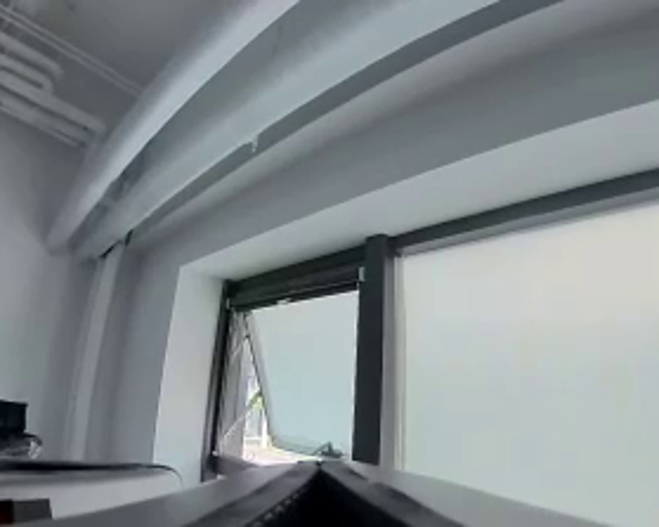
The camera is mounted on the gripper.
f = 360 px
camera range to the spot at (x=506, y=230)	3.2 ft.
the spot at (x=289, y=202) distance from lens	3.8 ft.
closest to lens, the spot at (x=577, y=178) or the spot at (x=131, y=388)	The spot at (x=577, y=178).
